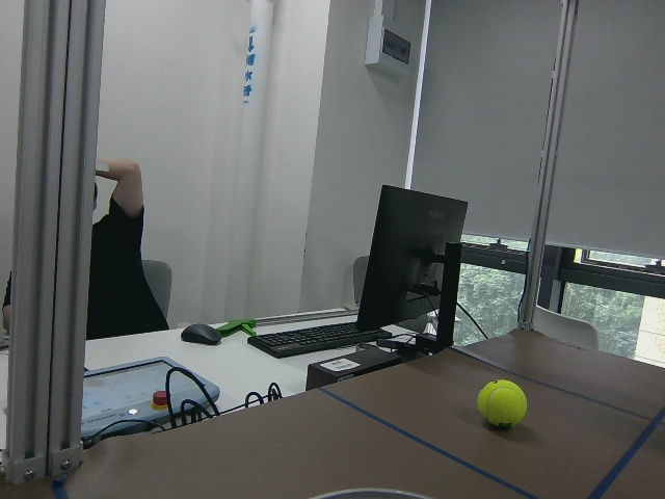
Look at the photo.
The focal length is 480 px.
1. What is the Euclidean distance between the surface at (329, 138) and the surface at (333, 405) (m)? Answer in JSON.
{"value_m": 1.96}
2. How far off is the surface at (486, 172) from the surface at (73, 353) (m)? Answer in JSON.
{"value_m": 2.53}
3. Measured from the camera, is the surface at (329, 138) farther than the surface at (73, 353)? Answer in JSON.
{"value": true}
4. The surface at (337, 141) to the surface at (347, 56), how far (m)? Answer in JSON.
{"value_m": 0.45}
